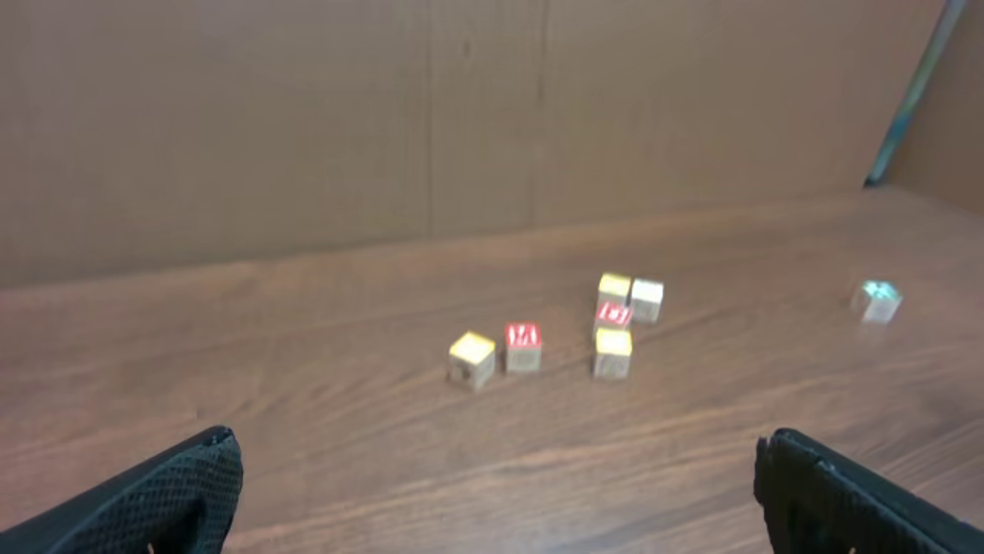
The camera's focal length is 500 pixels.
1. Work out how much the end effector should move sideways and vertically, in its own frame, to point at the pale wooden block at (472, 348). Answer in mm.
Left by 18 mm / down by 174 mm
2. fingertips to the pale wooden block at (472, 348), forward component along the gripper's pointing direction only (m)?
Approx. 0.293 m
